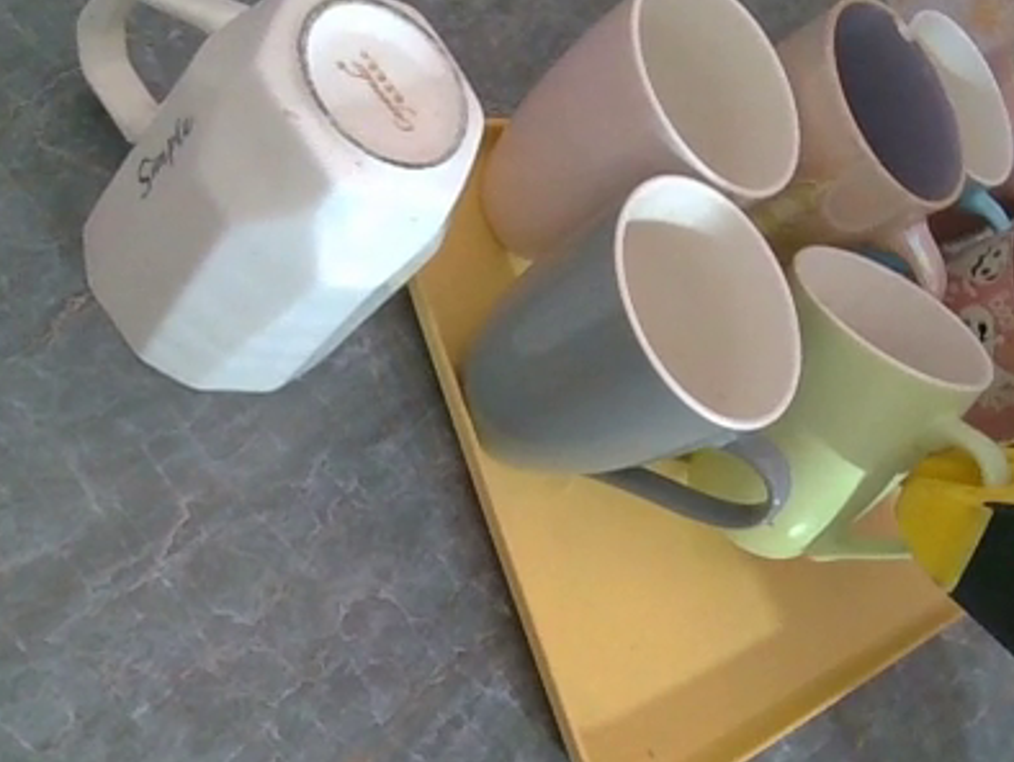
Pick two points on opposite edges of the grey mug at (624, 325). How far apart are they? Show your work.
Real size ~ 9.9 cm
Edge pixels: (497, 301), (800, 358)
Size in pixels = sqrt((800 - 497)**2 + (358 - 301)**2) = 308 px
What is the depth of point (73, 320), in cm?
29.5
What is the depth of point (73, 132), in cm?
30.9
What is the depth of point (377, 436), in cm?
34.7
